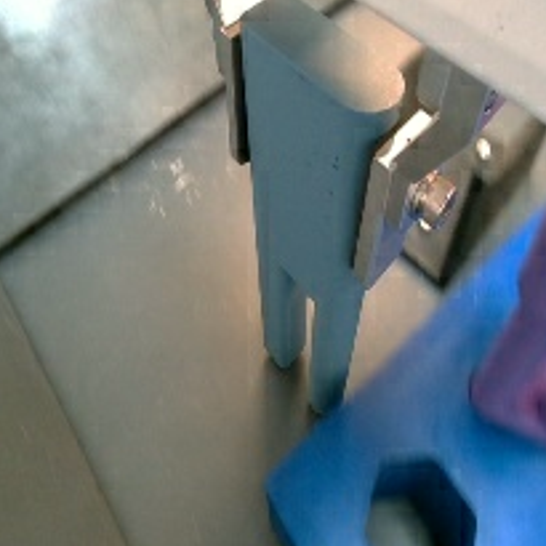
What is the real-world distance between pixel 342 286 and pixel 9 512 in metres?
0.157

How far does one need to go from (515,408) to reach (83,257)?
26.7 centimetres

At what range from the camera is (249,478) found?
0.218m

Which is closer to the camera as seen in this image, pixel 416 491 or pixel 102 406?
pixel 416 491

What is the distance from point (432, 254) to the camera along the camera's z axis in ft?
0.891

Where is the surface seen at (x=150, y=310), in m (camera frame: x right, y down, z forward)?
(-0.078, 0.018, 0.269)

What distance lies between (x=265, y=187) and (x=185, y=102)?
210mm

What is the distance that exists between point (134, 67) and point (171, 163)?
63 millimetres

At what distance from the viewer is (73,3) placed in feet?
1.019

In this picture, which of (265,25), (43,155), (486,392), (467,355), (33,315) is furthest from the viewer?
(43,155)

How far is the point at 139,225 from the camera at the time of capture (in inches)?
11.94

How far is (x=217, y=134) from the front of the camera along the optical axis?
0.347m

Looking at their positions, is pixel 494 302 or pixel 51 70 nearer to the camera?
pixel 494 302

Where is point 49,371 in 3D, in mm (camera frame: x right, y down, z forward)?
(-134, 44, 252)

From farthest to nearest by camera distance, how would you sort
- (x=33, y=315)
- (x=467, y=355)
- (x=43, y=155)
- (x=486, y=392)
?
(x=43, y=155), (x=33, y=315), (x=467, y=355), (x=486, y=392)

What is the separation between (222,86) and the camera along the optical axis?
371 mm

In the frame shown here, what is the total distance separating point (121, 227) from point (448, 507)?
0.246 metres

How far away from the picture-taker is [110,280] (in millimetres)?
281

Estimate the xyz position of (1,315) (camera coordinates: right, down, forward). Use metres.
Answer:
(-0.164, 0.019, 0.253)

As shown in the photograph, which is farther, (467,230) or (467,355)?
(467,230)

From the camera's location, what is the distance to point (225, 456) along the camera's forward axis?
223mm

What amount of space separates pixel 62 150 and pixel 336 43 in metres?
0.252

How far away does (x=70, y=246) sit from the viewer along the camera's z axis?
297 millimetres
